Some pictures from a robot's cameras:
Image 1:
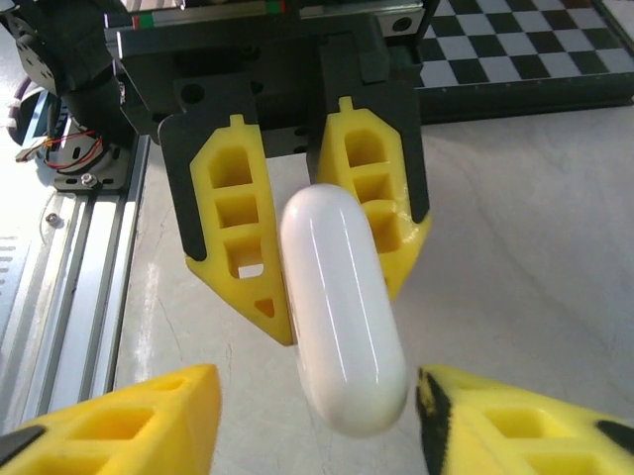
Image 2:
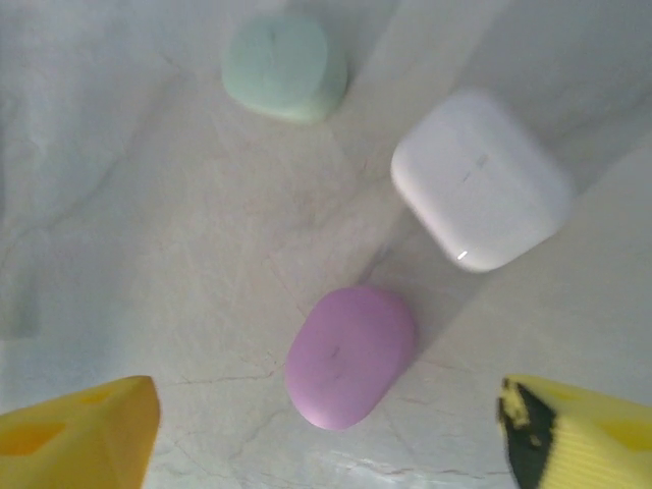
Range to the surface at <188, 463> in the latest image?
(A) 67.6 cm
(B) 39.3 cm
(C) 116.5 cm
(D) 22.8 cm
D
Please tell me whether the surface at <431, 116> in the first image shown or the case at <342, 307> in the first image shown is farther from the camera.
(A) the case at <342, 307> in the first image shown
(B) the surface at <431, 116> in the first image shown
B
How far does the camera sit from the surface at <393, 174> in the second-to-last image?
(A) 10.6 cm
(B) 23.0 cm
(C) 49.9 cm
A
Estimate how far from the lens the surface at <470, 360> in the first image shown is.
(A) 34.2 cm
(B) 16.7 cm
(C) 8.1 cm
A
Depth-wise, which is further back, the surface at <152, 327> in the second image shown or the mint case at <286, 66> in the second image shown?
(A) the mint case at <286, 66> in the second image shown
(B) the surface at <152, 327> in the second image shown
B
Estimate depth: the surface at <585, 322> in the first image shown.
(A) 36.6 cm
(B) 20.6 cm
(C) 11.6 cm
A
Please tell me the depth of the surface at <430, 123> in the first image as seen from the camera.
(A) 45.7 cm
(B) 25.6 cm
A
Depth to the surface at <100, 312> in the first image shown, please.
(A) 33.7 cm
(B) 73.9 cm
A
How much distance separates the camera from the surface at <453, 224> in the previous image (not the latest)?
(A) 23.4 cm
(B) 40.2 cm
B
